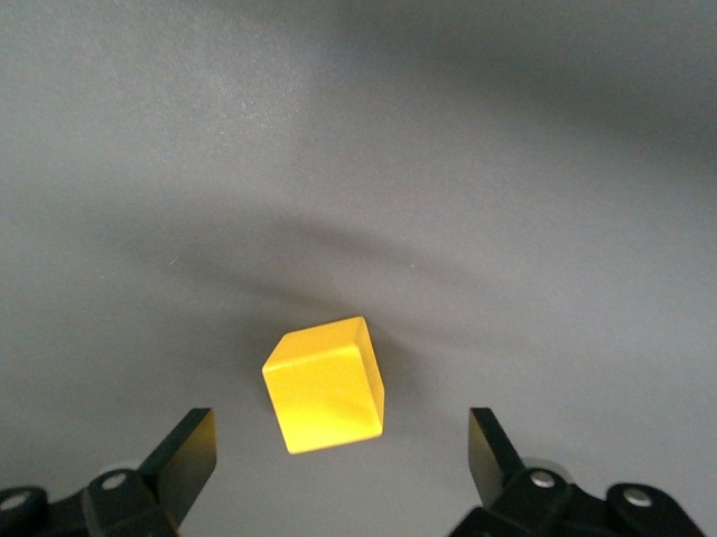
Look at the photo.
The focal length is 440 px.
Prompt: Let me know the depth of the block seen at (325, 384). Use m. Reply in plain English.
Response: Close to 0.208 m.

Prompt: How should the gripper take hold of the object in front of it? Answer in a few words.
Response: Grip it gently by opposite sides.

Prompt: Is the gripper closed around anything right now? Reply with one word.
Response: No

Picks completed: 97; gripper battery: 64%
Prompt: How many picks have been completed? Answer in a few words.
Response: 97 picks

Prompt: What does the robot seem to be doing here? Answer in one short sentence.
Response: It seems to be lining up its open gripper to pick something up.

